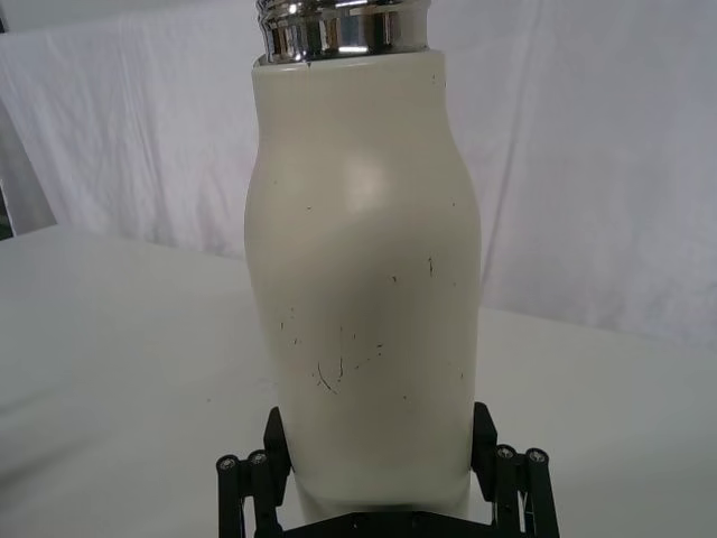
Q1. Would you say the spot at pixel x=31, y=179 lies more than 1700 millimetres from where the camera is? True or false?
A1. False

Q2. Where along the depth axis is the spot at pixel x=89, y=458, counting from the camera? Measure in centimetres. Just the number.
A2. 28.0

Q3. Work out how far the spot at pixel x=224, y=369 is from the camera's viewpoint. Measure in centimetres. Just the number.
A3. 36.1

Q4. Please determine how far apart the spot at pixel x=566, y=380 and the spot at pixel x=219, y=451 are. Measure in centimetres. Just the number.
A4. 25.1

